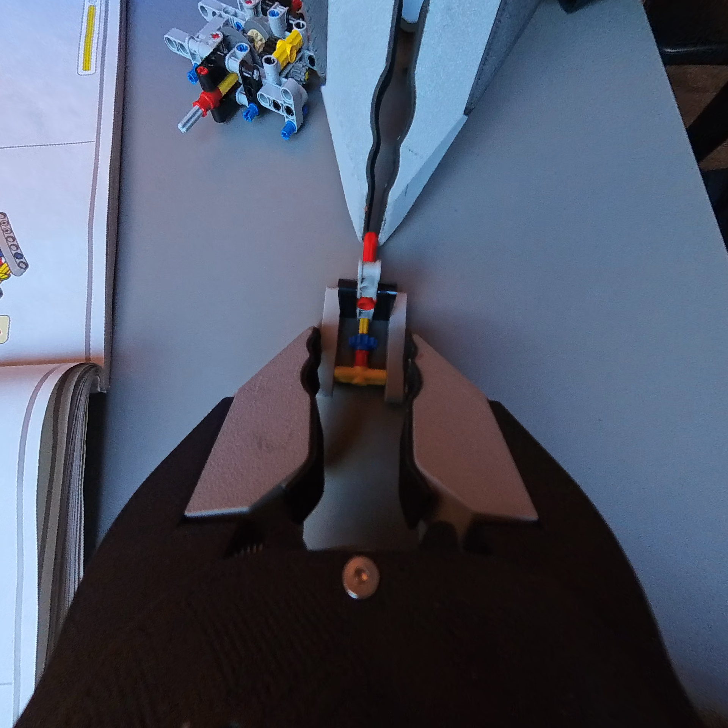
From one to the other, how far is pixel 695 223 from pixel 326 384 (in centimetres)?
23.1

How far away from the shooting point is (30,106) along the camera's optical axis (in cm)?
17.3

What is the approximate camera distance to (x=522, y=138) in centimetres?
18.7

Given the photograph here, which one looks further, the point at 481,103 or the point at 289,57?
the point at 481,103

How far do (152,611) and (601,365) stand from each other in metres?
0.192

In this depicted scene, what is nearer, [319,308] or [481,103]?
[319,308]

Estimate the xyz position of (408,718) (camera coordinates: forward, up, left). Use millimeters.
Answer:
(37, -43, -5)

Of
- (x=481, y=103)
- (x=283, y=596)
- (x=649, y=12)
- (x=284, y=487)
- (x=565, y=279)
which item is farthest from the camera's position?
(x=649, y=12)

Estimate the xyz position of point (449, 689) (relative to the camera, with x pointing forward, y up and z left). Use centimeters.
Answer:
(3.9, -4.2, -1.1)

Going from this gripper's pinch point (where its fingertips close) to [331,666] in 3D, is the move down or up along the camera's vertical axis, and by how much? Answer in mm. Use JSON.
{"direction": "down", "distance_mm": 56}

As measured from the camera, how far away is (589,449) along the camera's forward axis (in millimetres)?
146

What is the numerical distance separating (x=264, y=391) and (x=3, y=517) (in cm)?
11.1

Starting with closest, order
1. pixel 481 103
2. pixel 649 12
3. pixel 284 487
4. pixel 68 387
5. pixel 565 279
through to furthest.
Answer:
pixel 284 487, pixel 68 387, pixel 565 279, pixel 481 103, pixel 649 12

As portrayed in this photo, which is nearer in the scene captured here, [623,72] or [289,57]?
[289,57]

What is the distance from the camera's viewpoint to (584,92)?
0.644 ft

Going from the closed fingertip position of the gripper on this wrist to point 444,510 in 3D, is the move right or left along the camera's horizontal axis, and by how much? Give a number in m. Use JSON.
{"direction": "right", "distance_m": 0.018}

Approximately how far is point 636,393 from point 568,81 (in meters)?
0.203

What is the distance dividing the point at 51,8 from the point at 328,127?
0.191 meters

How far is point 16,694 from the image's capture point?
4.07 inches

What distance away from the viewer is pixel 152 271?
15.9 cm

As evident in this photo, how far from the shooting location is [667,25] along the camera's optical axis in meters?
0.251

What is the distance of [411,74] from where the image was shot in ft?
0.398

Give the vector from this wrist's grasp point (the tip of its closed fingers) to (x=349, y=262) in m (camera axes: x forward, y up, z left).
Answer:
(0.012, 0.040, 0.008)

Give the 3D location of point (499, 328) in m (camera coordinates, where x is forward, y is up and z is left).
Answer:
(0.159, 0.018, -0.070)

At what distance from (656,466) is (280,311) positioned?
0.648 feet

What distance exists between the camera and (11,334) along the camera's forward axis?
0.144 metres

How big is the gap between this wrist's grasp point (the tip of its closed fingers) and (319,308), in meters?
0.027
